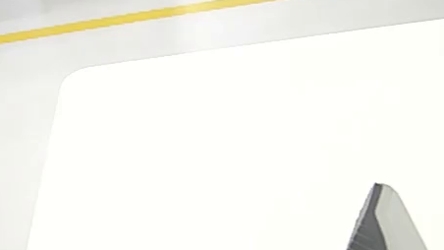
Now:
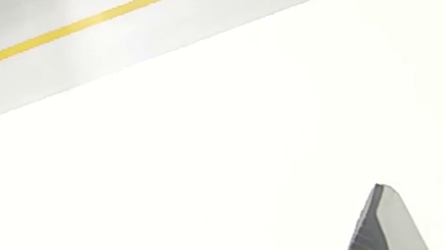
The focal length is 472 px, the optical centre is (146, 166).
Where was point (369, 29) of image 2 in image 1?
out of view
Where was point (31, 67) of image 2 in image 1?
[137, 39]
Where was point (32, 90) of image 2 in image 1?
[134, 60]
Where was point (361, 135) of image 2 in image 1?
out of view
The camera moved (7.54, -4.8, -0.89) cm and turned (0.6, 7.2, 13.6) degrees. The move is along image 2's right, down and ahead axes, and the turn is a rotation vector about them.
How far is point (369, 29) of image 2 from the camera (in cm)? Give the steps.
Match in image 1: out of view, so can't triangulate
Depth ≈ 47.3 cm
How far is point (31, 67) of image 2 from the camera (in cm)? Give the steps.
Match in image 1: (137, 39)
Lens distortion: small
Corrected for the turn = (137, 39) rotated by (-0.6, -7.2, -13.6) degrees = (48, 55)
Disparity in x = 48 - 31 = 17 px
Pixels from centre = 48 - 146 = -98 px
Depth = (focal length * move right - pixels from centre * move ahead) / disparity = (472 * 7.54 - (-98) * (-0.89)) / 17 = (3558.88 - 87.22) / 17 = 3471.66 / 17 = 204.2 cm
